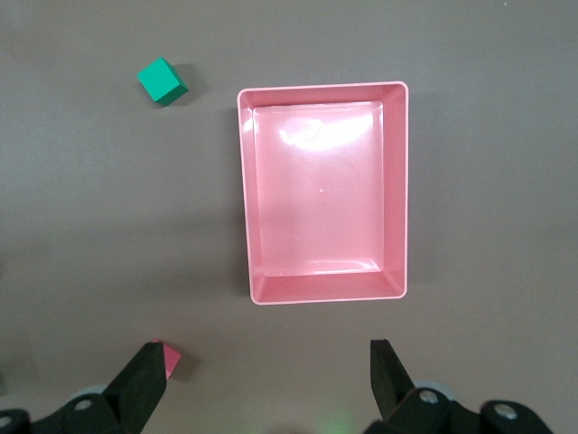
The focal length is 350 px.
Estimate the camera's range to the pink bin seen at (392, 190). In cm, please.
57.3 cm

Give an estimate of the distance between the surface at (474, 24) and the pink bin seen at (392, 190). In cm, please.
30.1 cm

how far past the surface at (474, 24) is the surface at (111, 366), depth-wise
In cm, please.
10.5 cm

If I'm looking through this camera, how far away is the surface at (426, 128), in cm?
59.4 cm

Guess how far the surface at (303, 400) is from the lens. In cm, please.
68.1 cm

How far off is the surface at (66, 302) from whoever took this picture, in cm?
64.8 cm

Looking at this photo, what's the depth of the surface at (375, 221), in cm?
62.2 cm

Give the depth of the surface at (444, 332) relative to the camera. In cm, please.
65.6 cm

